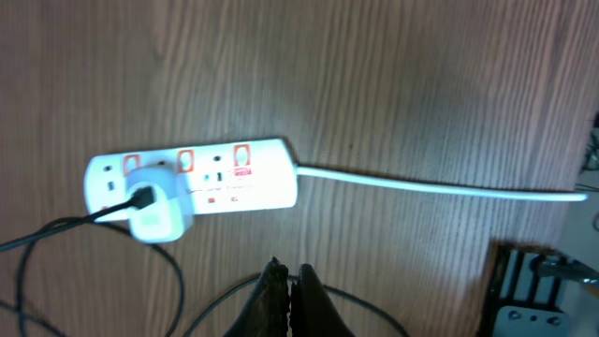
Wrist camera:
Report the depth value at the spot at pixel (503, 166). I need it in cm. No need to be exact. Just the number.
30
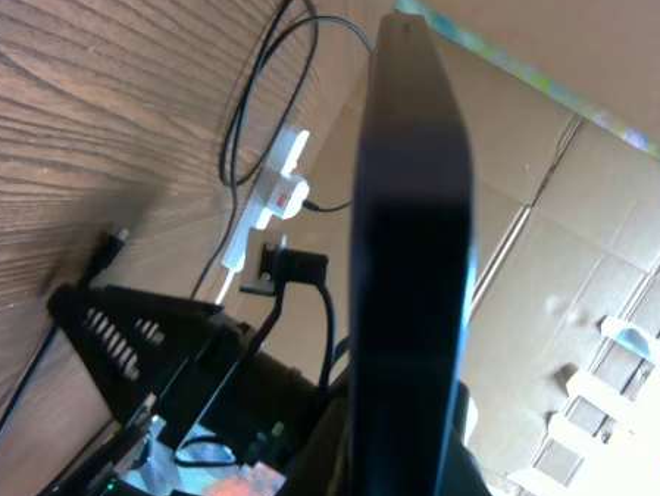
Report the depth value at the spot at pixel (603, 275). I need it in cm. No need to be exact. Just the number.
98
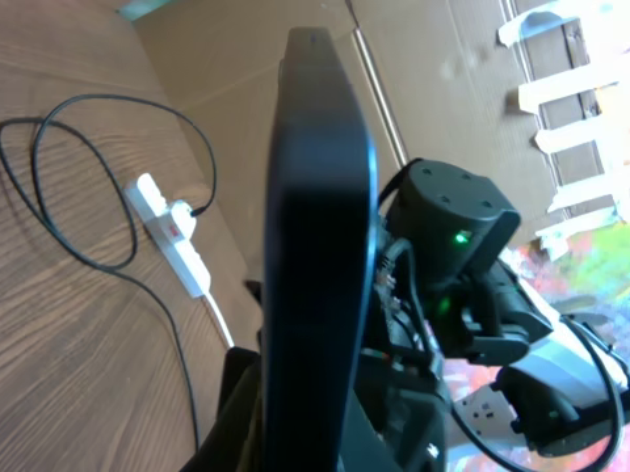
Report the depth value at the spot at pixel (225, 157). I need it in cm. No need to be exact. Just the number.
99
